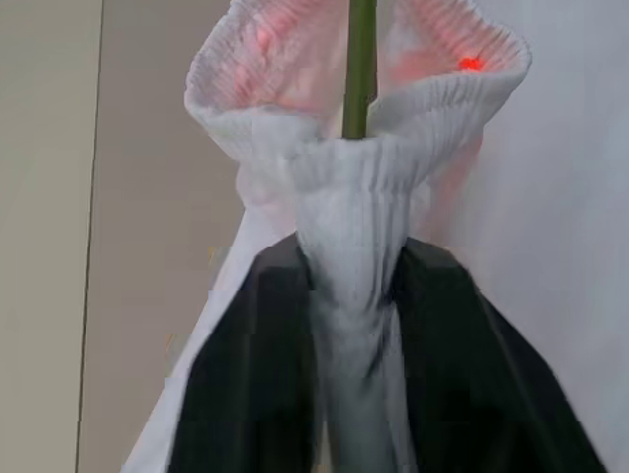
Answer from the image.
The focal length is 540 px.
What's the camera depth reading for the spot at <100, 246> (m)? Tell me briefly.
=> Depth: 0.328 m.
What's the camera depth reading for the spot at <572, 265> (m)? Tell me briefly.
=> Depth: 0.216 m.
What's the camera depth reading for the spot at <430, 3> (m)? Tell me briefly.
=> Depth: 0.118 m.
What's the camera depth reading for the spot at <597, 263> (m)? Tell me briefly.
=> Depth: 0.213 m.
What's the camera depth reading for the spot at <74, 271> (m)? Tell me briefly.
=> Depth: 0.328 m.
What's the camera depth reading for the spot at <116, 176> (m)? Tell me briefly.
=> Depth: 0.352 m.
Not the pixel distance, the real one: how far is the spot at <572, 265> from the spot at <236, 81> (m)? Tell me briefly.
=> Around 0.158 m.
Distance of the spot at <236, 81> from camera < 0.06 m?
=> No.
